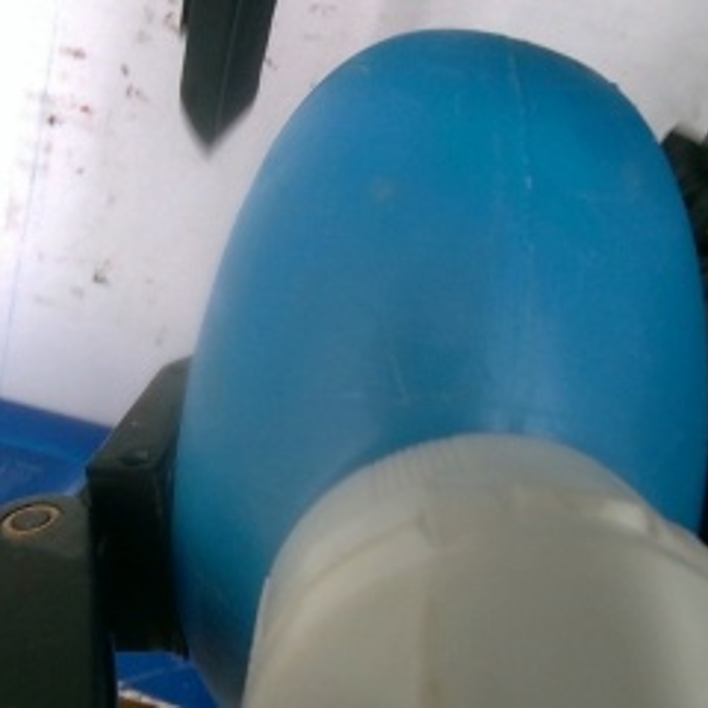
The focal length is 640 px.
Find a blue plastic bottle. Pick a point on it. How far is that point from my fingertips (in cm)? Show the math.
Where the fingertips would meet: at (397, 392), depth ≈ 11.2 cm
Blue plastic bottle: at (458, 293), depth ≈ 7.3 cm
Forward = object depth - fingertip depth = 7.3 - 11.2 = -3.9 cm
Right of the fingertips ≈ 0.3 cm
Down from the fingertips ≈ -1.4 cm
Total distance = √(forward² + right² + down²) = √((-3.9)² + 0.3² + (-1.4)²) = 4.2 cm
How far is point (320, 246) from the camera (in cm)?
7.9
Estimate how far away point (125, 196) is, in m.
0.308
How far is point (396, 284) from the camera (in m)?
0.075
